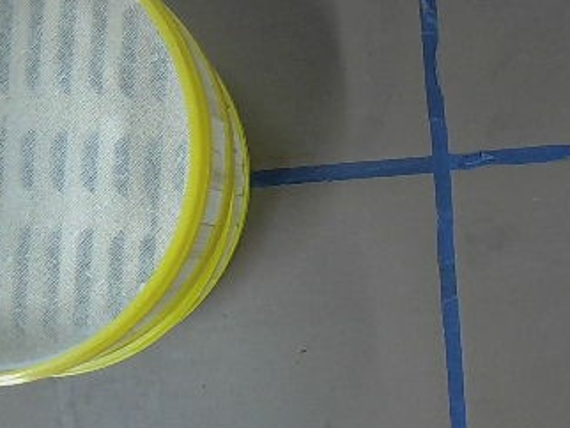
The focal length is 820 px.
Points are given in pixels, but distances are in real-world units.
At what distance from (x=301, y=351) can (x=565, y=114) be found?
21.7cm

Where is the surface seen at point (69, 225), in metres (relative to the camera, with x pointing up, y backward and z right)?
(-0.006, -0.433, -0.107)

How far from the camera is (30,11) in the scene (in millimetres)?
433

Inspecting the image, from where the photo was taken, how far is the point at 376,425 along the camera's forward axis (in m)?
0.512

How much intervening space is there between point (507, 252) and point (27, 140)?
10.84 inches

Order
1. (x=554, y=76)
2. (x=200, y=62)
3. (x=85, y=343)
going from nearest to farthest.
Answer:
(x=85, y=343) < (x=200, y=62) < (x=554, y=76)

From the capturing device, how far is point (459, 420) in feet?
1.659

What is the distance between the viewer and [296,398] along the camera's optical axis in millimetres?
518

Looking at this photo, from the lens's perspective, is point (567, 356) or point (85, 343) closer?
point (85, 343)

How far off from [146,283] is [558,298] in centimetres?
25.3

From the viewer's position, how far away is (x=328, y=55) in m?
0.501

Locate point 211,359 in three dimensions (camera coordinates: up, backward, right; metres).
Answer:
(-0.092, -0.523, -0.046)

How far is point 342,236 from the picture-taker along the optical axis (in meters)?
0.507

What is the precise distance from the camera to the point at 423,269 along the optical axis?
0.502 meters

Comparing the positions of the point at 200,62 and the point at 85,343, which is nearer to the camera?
the point at 85,343

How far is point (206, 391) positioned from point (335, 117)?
19.0cm

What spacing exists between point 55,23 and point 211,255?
0.137m

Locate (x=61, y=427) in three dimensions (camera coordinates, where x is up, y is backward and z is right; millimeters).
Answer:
(-136, -537, -142)

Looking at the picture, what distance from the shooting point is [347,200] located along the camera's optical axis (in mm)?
505

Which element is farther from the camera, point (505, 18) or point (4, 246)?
point (505, 18)

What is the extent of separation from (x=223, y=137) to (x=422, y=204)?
13.8 cm

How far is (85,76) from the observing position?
17.00 inches

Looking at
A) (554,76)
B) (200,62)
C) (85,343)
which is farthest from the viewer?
(554,76)
